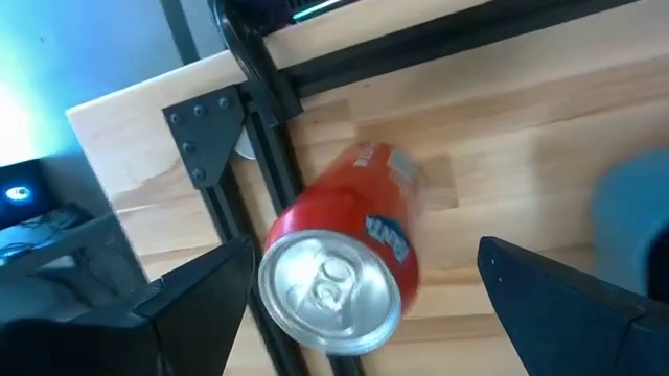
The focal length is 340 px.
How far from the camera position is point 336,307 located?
12.5 cm

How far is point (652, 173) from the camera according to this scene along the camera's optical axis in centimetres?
18.4

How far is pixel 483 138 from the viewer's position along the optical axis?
209 millimetres

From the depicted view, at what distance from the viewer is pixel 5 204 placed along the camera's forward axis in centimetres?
142.5

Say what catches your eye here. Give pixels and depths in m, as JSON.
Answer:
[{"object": "can", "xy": [340, 265], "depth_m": 0.120}, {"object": "corner bracket", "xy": [209, 136], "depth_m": 0.228}]

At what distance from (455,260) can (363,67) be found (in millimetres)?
146

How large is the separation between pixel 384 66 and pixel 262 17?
82 mm

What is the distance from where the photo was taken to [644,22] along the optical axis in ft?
0.562

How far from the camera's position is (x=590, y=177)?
0.201 meters

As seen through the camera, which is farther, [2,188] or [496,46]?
[2,188]

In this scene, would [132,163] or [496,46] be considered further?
[132,163]

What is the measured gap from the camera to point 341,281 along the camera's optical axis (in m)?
0.121

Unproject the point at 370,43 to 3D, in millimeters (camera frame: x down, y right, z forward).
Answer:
(-84, 19, 192)

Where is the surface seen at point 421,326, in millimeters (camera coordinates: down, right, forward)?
(107, 67, 266)

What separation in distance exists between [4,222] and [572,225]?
6.458 feet

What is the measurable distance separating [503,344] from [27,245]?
1689 mm

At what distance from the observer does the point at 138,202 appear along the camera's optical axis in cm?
29.1

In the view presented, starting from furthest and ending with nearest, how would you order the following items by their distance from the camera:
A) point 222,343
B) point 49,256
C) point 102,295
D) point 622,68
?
point 102,295
point 49,256
point 622,68
point 222,343
